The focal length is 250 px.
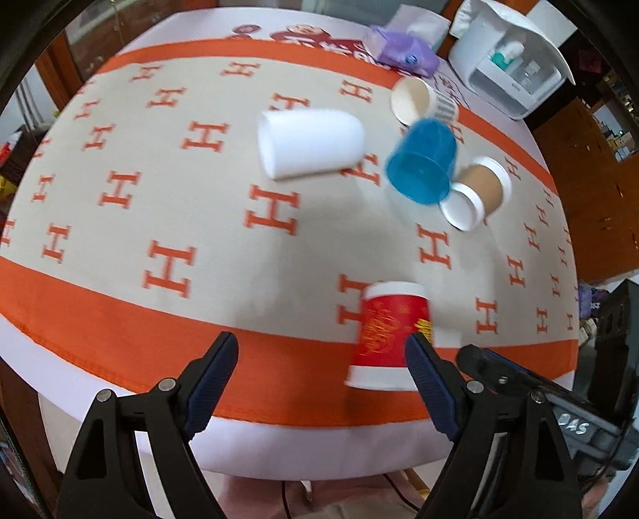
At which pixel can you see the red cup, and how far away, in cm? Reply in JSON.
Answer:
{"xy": [393, 331], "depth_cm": 16.1}

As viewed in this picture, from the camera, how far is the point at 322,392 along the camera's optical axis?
0.191 m

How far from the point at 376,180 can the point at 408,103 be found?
0.153m

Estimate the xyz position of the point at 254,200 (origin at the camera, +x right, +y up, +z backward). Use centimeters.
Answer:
(-5.9, 6.5, -21.6)

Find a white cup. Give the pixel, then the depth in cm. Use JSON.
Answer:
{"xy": [309, 144], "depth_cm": 18.7}

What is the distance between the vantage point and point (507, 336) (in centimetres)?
25.2

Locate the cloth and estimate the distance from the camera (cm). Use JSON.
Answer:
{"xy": [119, 279], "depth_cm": 17.0}

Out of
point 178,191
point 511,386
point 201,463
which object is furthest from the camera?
point 178,191

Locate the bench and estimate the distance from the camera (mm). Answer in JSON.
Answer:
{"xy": [279, 451], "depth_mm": 170}

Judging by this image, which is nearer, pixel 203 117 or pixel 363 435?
pixel 363 435

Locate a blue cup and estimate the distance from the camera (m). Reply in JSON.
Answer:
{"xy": [423, 163], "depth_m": 0.209}

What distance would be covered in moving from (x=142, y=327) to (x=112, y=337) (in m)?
0.038

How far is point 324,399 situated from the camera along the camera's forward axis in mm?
190

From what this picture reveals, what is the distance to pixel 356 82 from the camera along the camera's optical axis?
294mm

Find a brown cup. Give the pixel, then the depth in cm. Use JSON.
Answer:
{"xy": [477, 194], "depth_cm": 21.4}

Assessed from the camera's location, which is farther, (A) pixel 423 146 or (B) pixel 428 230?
(B) pixel 428 230

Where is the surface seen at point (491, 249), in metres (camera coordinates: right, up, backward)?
(0.235, 0.029, -0.274)

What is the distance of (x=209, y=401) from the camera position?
0.077m

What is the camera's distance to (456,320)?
0.236 metres

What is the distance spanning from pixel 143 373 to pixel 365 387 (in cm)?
18.3

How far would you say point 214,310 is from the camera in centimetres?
18.7

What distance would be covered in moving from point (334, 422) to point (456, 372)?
5.83 inches

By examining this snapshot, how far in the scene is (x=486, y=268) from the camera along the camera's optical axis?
26.4cm
